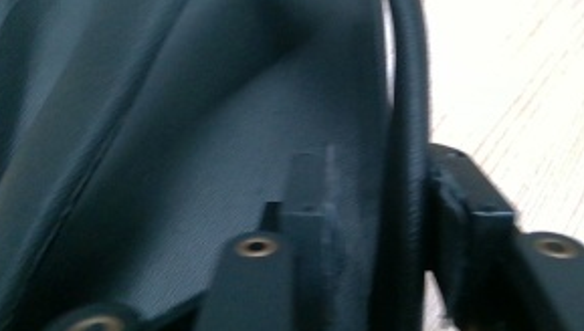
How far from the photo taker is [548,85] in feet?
0.543

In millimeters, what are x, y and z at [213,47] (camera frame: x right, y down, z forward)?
(-22, -34, 129)

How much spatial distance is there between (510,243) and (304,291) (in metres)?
0.036

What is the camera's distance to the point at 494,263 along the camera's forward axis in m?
0.072

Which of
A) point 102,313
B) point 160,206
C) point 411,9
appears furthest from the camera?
point 160,206

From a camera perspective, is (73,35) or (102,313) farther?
(73,35)

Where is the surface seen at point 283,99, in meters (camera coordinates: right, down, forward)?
(-0.002, -0.018, 0.123)

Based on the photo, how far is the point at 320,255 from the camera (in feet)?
0.246

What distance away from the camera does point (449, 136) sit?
0.497 feet

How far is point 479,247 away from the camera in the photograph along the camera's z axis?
2.79 inches

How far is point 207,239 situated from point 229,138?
0.093ft

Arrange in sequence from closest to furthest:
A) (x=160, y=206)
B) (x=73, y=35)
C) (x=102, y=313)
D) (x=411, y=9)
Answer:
(x=102, y=313)
(x=411, y=9)
(x=160, y=206)
(x=73, y=35)

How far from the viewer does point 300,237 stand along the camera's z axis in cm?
7.6

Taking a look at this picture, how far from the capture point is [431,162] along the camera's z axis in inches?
3.53

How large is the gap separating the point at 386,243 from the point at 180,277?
0.157ft

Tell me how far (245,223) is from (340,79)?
48 millimetres

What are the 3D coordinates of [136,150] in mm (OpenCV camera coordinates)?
(-38, -4, 112)

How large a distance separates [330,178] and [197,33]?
67 mm

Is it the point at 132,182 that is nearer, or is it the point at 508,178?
the point at 132,182

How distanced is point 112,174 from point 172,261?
25 mm

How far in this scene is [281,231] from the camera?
0.077 meters

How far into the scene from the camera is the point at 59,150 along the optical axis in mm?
74

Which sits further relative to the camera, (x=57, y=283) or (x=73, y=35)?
(x=73, y=35)
